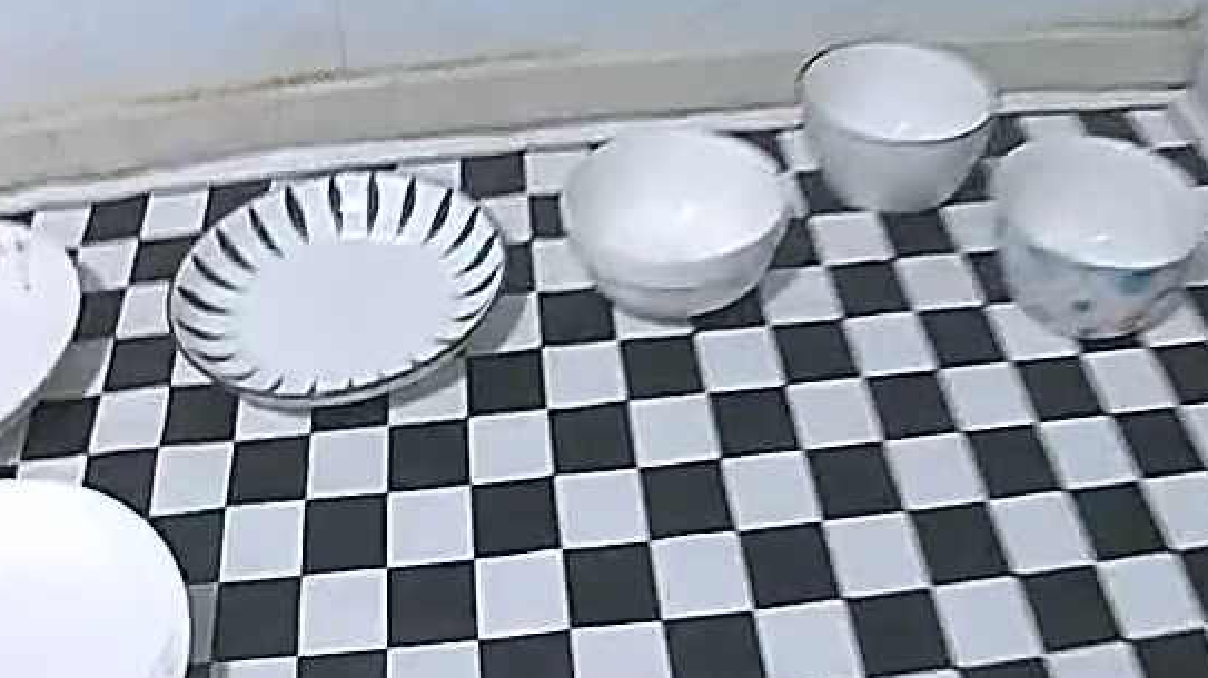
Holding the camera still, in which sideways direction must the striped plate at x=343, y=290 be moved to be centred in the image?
right
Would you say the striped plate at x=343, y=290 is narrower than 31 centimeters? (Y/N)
Y
